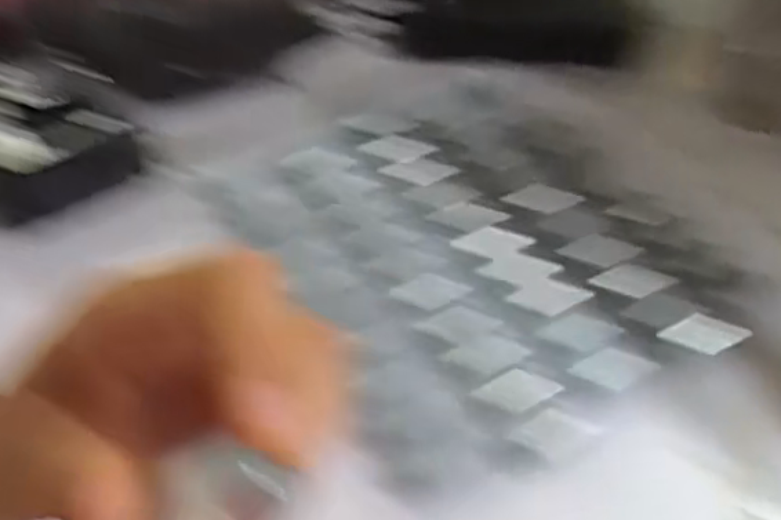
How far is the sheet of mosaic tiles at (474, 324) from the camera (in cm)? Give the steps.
Endpoints: (371, 111), (587, 445)
Physical span ≈ 20.0 cm
Apparent span = √((587 - 371)² + (445 - 111)²) = 398 px
Focal length ≈ 840 px
Depth = focal length × physical span / apparent span = 840 × 20.0 / 398 = 42.2 cm
